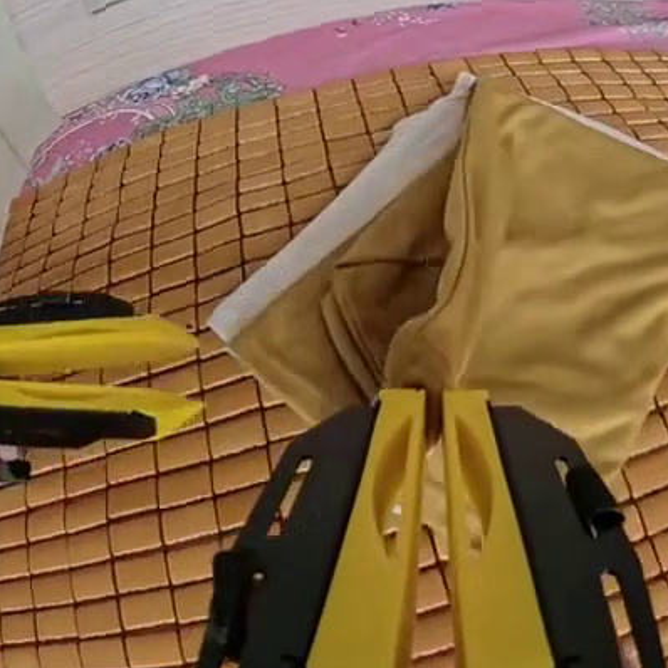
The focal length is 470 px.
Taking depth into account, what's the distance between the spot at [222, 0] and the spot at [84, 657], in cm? Just about 62.7 centimeters.
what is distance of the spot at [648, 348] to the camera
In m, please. 0.241 meters from the camera.
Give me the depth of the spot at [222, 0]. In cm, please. Roughly 47.7 centimeters.
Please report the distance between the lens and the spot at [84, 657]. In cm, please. Its depth is about 24.4 centimeters.
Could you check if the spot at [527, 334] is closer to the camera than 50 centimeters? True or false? True.
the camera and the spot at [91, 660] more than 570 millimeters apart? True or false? False.
